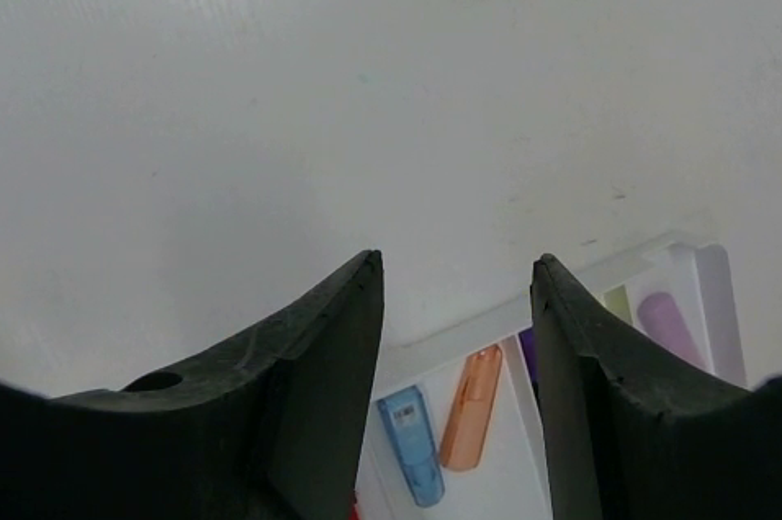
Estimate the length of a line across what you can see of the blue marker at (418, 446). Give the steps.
Real size ≈ 2.5 cm
Opposite edges: (395, 454), (435, 442)
Size in the image = √((435 - 395)² + (454 - 442)²) = 42 px
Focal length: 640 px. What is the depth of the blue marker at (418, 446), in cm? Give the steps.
Distance from the camera = focal length · real size / size in the image = 640 · 2.5 / 42 = 38.1 cm
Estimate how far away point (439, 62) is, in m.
0.375
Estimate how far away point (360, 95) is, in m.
0.361
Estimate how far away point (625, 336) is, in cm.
9.6
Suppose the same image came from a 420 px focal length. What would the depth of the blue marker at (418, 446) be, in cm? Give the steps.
Distance from the camera = focal length · real size / size in the image = 420 · 2.5 / 42 = 25.0 cm
